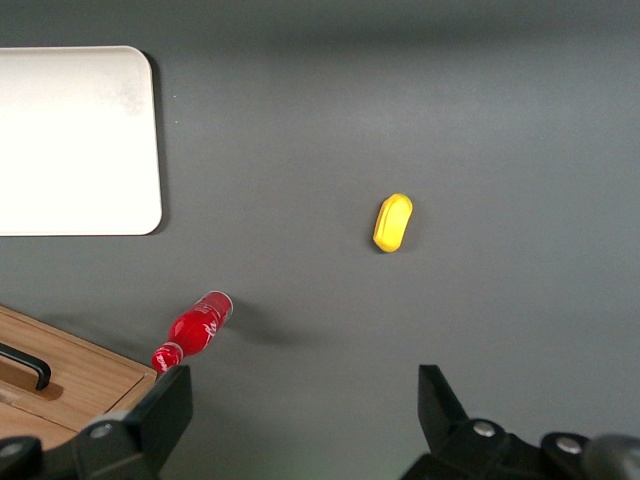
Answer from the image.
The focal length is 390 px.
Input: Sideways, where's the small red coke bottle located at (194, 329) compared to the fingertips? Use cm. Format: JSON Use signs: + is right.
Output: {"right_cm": -15.5}
